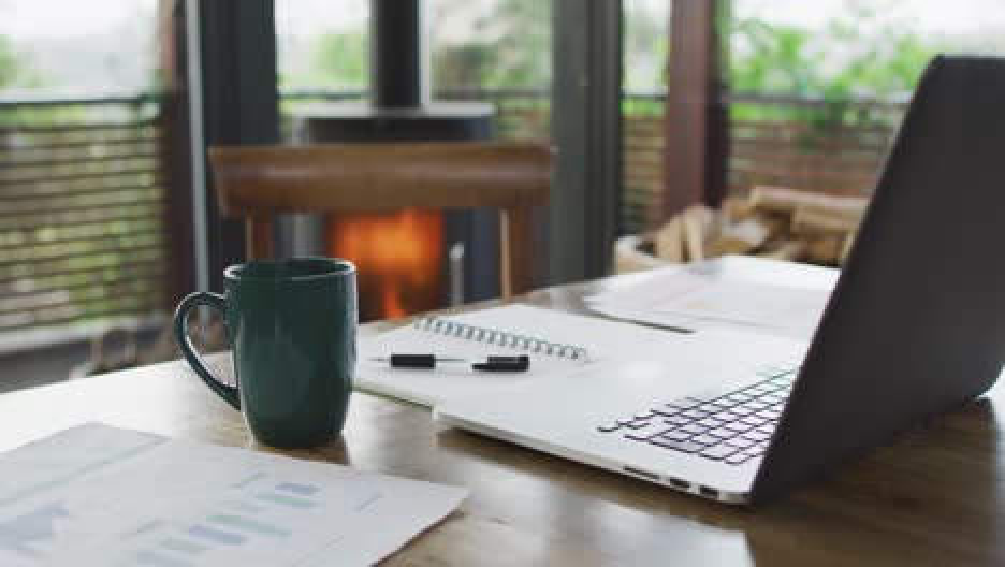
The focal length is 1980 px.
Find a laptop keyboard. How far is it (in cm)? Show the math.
Location: (716, 419)
Edge pixels: (602, 432), (784, 404)
Apparent size = √((784 − 602)² + (432 − 404)²) = 184 px
Real size ≈ 11.4 cm
Distance = focal length × real size / apparent size = 1980 × 11.4 / 184 = 122.7 cm
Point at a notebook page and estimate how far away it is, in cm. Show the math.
Location: (469, 349)
Edge pixels: (357, 372), (673, 333)
Apparent size = √((673 − 357)² + (372 − 333)²) = 318 px
Real size ≈ 23.1 cm
Distance = focal length × real size / apparent size = 1980 × 23.1 / 318 = 143.8 cm
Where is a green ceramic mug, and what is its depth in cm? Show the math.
Location: (284, 346)
Edge pixels: (271, 260), (299, 445)
Apparent size = √((299 − 271)² + (445 − 260)²) = 187 px
Real size ≈ 11.4 cm
Distance = focal length × real size / apparent size = 1980 × 11.4 / 187 = 120.7 cm
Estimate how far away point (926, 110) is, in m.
1.043
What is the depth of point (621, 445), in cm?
118.3
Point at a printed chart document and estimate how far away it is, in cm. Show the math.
Location: (726, 297)
Edge pixels: (587, 301), (829, 295)
Apparent size = √((829 − 587)² + (301 − 295)²) = 242 px
Real size ≈ 19.7 cm
Distance = focal length × real size / apparent size = 1980 × 19.7 / 242 = 161.2 cm
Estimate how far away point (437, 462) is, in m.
1.191
